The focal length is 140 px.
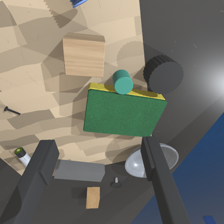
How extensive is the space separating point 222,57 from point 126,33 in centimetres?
13.1

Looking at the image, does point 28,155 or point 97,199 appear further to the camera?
point 97,199

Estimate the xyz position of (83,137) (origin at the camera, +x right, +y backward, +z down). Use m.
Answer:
(-0.049, -0.251, 0.045)

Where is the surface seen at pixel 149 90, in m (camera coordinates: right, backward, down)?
(0.054, -0.208, -0.031)

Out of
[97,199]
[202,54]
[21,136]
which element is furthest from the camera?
[97,199]

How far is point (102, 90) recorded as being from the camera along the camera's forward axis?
17.6 centimetres

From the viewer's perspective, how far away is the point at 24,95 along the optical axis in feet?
0.637

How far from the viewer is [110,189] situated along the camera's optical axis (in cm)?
37.5

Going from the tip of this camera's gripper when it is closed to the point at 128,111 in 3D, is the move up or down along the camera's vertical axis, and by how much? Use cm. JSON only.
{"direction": "up", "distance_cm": 2.6}

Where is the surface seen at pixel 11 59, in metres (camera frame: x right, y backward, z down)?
(-0.117, -0.166, -0.061)

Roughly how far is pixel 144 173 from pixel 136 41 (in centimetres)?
25.6

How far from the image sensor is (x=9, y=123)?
0.219 metres

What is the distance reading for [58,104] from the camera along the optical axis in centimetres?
20.7

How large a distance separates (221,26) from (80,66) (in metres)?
0.168

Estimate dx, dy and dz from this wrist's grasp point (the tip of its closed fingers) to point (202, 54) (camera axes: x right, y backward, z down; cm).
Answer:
(12.6, -7.0, -9.9)

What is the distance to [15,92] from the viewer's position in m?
0.191

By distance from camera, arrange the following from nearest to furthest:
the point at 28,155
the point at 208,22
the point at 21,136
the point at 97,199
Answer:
the point at 208,22 < the point at 21,136 < the point at 28,155 < the point at 97,199

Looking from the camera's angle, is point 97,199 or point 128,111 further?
point 97,199

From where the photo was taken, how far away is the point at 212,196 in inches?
79.31

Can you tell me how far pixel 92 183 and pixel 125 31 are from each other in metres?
0.329

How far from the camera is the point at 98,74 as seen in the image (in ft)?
0.485

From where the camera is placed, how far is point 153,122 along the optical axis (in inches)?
8.22

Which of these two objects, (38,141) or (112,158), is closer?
(38,141)

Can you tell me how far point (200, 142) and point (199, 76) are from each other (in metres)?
1.290

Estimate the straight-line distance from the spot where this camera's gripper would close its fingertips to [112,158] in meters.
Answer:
0.194

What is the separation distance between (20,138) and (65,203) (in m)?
0.270

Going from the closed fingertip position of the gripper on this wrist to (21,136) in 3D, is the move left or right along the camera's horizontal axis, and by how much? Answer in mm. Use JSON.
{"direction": "left", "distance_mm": 140}
